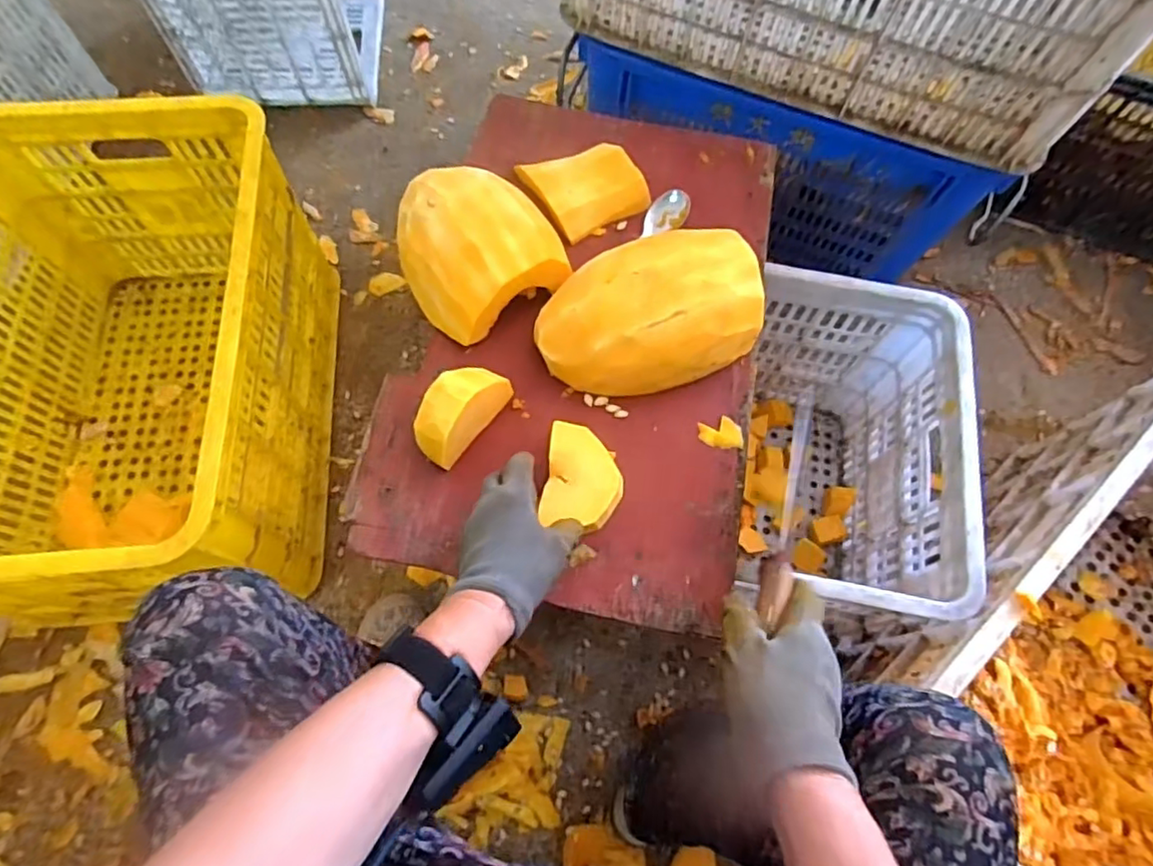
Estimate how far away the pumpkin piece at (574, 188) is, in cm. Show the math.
Opposite edges: (541, 207), (636, 164)
Real size ≈ 11.0 cm
Size in pixels = √((636 - 541)² + (207 - 164)²) = 104 px
Focal length ≈ 610 px
Distance = focal length × real size / size in pixels = 610 × 11.0 / 104 = 64.5 cm
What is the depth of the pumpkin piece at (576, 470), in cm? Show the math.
Opposite edges: (566, 422), (549, 526)
Real size ≈ 9.0 cm
Size in pixels = √((566 - 549)² + (526 - 422)²) = 105 px
Distance = focal length × real size / size in pixels = 610 × 9.0 / 105 = 52.3 cm
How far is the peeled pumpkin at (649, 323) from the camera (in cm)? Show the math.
Opposite edges: (535, 345), (762, 277)
Real size ≈ 21.9 cm
Size in pixels = √((762 - 535)² + (345 - 277)²) = 237 px
Distance = focal length × real size / size in pixels = 610 × 21.9 / 237 = 56.4 cm
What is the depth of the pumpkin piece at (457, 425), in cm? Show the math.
Opposite edges: (504, 376), (430, 461)
Real size ≈ 9.8 cm
Size in pixels = √((504 - 430)² + (461 - 376)²) = 113 px
Distance = focal length × real size / size in pixels = 610 × 9.8 / 113 = 52.9 cm
